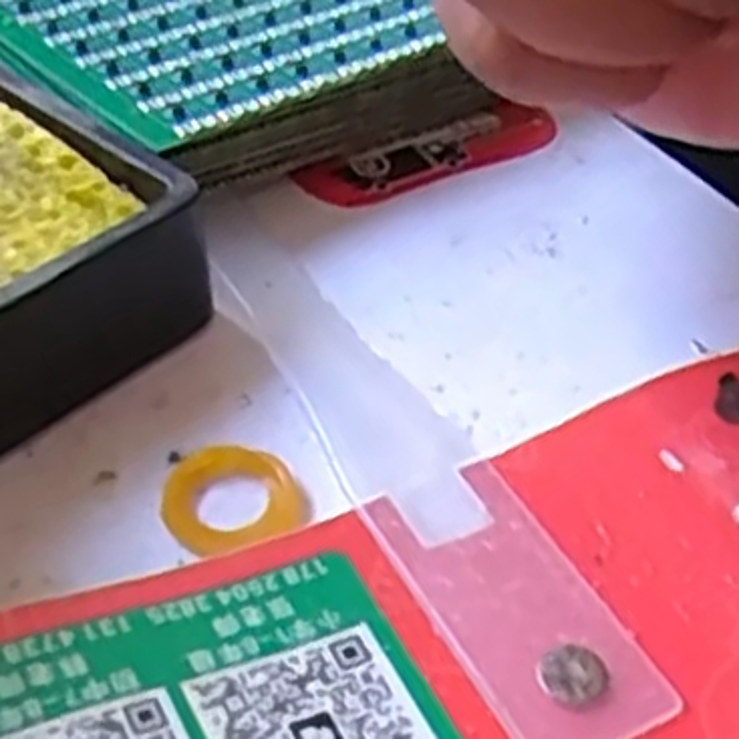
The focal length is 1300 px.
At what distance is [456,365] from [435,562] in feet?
0.14

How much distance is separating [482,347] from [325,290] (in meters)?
0.03

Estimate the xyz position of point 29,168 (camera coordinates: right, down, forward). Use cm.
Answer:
(-5.3, -3.2, 20.3)

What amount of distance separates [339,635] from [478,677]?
0.02 m

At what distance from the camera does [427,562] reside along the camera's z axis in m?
0.17

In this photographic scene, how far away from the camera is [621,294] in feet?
0.71

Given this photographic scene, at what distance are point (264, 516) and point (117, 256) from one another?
42mm

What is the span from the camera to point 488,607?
0.533 feet

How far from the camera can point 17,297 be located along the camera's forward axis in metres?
0.17

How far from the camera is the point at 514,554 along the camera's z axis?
0.554 feet

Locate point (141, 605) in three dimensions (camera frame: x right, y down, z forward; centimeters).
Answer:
(-2.8, 2.8, 15.7)

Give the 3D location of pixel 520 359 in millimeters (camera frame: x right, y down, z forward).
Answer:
(23, -2, 201)

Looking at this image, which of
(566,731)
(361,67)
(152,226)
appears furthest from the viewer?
(361,67)

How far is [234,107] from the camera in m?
0.21

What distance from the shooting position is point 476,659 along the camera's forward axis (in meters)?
0.16

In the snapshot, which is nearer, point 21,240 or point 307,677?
point 307,677

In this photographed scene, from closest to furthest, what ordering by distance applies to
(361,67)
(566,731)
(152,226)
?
(566,731) < (152,226) < (361,67)

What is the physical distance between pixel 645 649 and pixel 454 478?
3.5 centimetres

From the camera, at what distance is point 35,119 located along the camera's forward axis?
0.21 m

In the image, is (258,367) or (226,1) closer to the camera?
(258,367)

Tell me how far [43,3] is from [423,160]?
0.08m

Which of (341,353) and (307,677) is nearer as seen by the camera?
(307,677)

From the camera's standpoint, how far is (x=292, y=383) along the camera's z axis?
19.6cm
